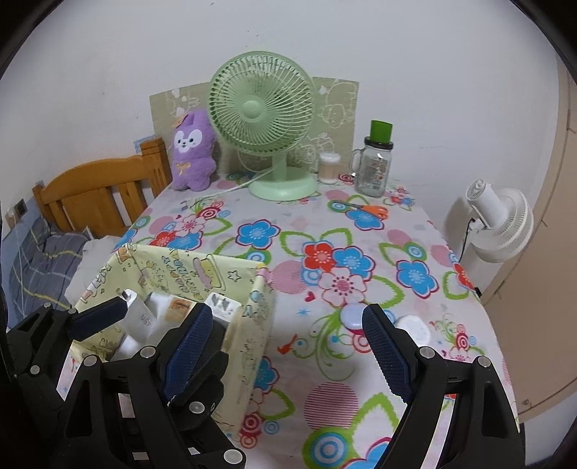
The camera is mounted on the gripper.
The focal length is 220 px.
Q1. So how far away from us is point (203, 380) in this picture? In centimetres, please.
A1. I'd estimate 8.8 centimetres.

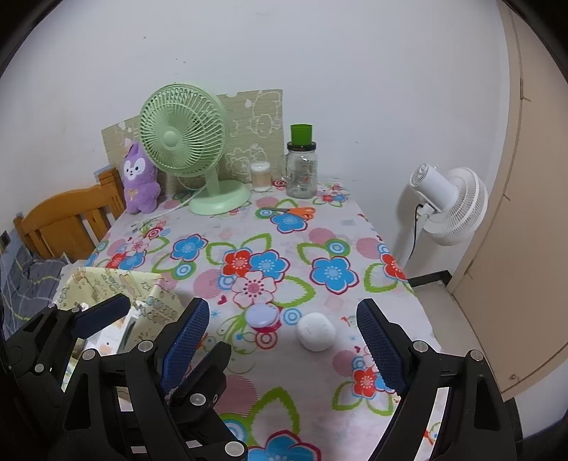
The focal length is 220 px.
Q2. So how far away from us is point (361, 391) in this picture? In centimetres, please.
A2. I'd estimate 20.1 centimetres.

